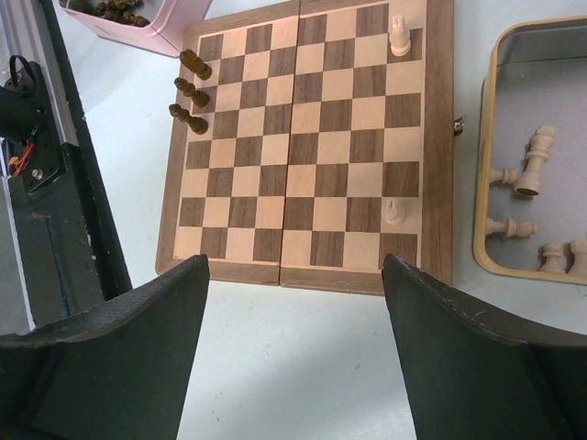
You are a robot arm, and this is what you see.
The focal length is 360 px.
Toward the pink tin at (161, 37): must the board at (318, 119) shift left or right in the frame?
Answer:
left
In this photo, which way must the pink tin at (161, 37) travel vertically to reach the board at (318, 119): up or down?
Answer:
down
